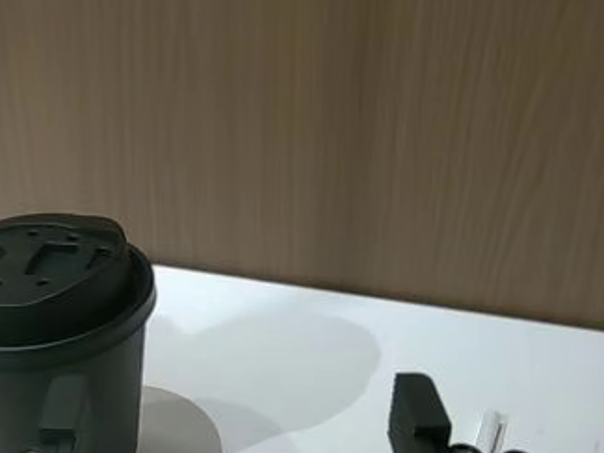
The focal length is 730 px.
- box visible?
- No.
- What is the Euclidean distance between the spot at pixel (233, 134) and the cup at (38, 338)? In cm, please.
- ~21.8 cm.
